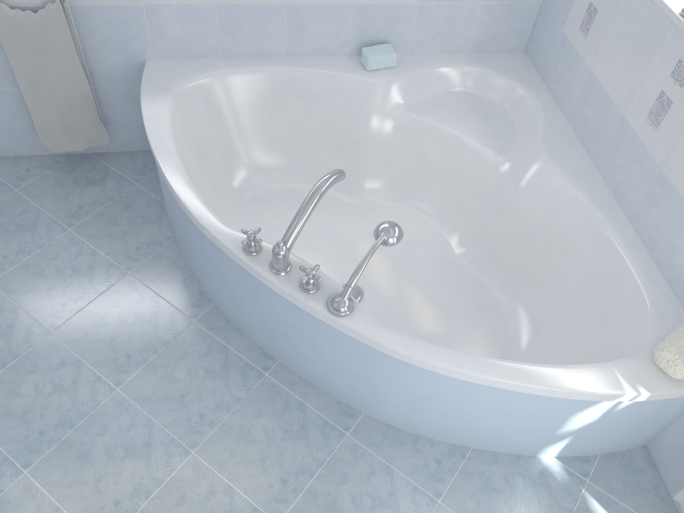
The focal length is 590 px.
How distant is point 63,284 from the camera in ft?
6.97

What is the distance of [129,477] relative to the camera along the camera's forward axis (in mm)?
1715

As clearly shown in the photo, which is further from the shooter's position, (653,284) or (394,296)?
(394,296)

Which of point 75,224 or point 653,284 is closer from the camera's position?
point 653,284

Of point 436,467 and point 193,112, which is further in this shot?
point 193,112

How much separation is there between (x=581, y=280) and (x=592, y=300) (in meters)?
0.08

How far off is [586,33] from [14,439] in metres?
2.27

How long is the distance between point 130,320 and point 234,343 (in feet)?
1.22

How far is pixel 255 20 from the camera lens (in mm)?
2215

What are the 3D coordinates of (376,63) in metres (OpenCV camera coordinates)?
(0.13, -0.75, 2.31)

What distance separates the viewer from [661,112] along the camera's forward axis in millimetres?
1719

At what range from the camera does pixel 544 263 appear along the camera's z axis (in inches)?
81.7

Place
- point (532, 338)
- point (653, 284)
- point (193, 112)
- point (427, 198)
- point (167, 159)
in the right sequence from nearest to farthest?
point (653, 284) < point (167, 159) < point (532, 338) < point (193, 112) < point (427, 198)

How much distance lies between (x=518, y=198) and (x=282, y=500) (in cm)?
128

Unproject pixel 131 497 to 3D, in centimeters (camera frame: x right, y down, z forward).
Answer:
(-60, 68, 168)

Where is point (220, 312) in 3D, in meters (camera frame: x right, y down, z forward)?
(-0.43, 0.20, 2.10)

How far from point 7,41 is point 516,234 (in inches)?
75.4

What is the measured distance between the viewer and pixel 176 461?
1.75 metres

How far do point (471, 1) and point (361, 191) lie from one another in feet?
2.77

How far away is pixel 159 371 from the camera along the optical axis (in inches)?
76.2

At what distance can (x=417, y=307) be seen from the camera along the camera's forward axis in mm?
2145

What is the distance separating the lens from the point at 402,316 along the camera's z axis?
212 centimetres

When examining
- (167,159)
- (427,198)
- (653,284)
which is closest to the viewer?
(653,284)
